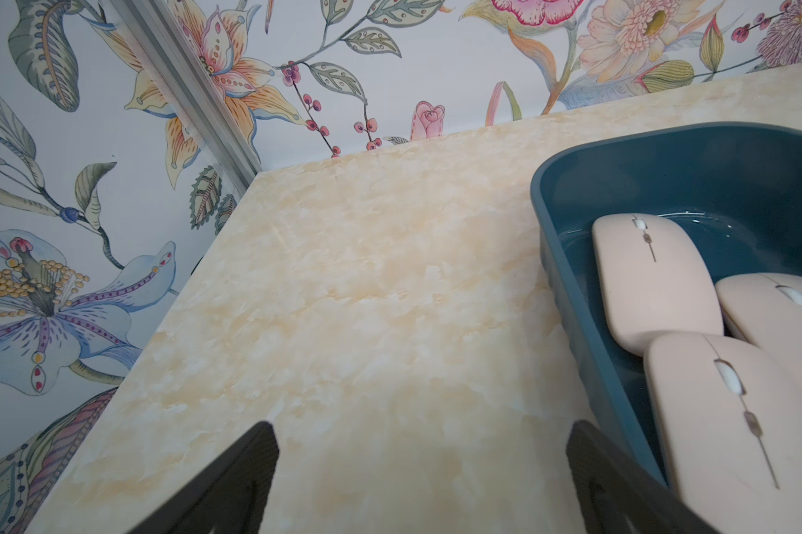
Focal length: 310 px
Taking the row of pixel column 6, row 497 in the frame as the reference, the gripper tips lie above it.
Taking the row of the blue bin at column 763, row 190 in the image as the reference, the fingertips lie below it.
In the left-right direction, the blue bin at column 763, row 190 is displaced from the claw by 220 millimetres to the right.
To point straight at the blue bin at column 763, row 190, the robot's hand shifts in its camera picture up.
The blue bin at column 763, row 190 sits 200 millimetres from the camera.
